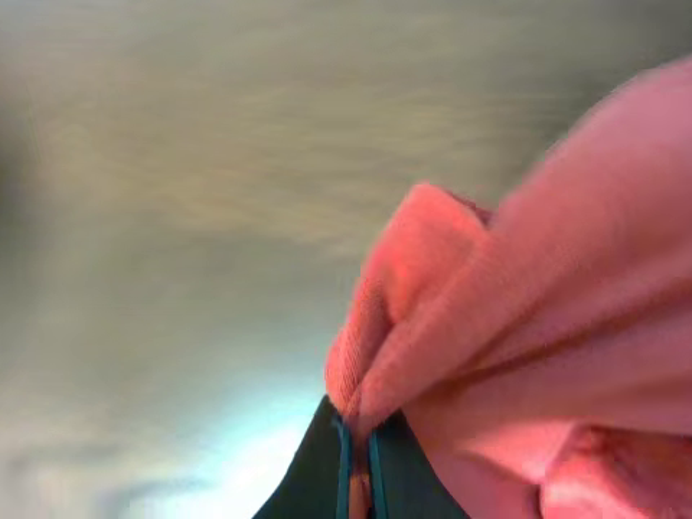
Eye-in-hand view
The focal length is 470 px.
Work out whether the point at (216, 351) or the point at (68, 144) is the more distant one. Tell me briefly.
The point at (68, 144) is the more distant one.
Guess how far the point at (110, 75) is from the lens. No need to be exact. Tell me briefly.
That's 17 inches.
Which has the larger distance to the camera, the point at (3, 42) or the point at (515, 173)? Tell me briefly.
The point at (3, 42) is farther.
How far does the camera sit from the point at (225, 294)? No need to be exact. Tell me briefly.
I'd estimate 14 inches.
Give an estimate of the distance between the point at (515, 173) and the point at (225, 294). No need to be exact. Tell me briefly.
I get 9 inches.
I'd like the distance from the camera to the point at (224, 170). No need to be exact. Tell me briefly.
Estimated at 15 inches.
